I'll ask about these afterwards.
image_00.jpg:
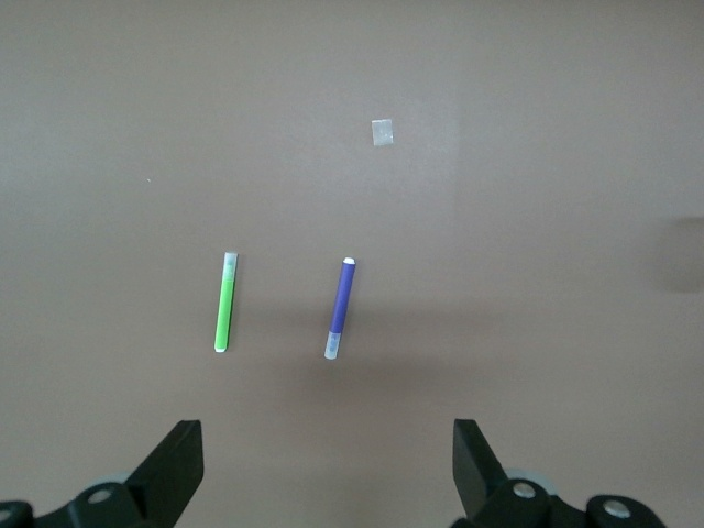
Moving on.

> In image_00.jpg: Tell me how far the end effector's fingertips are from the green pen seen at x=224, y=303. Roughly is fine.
16 inches
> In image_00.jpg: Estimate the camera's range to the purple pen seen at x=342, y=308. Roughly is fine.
21 inches
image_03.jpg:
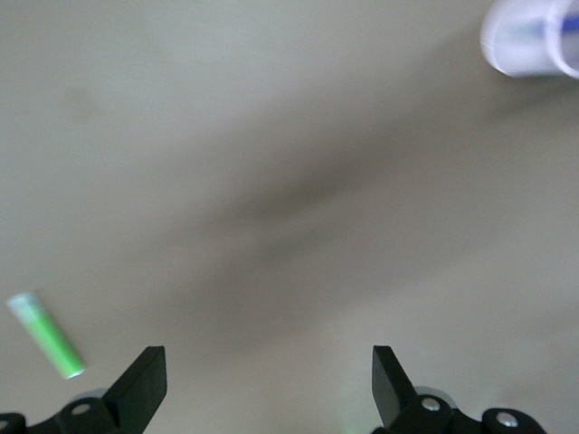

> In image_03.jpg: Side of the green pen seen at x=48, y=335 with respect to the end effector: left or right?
left
